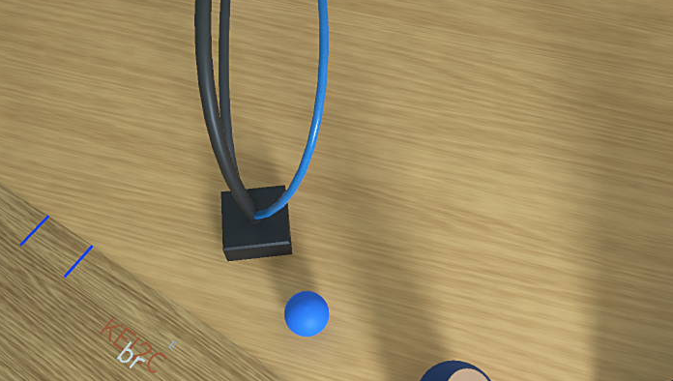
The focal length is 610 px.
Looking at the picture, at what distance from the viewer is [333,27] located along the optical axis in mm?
778

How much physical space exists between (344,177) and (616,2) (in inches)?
17.04

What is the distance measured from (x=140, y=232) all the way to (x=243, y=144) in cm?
14.9

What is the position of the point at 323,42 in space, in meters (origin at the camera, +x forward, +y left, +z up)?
(0.473, 0.010, 0.114)

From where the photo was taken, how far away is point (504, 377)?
57.3cm

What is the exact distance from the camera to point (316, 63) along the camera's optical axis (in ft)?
2.464

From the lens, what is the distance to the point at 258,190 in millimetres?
632

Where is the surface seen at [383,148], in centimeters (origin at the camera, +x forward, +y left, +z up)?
(69.2, -5.3, 4.7)

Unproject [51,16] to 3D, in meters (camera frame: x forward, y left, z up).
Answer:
(0.791, 0.368, 0.224)

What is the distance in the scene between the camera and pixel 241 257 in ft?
2.044

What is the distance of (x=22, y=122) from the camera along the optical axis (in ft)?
2.343

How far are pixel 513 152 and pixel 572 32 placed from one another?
0.199m

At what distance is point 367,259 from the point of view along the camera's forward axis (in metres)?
0.630

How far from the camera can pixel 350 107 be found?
719mm

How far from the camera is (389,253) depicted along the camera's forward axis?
63.2cm
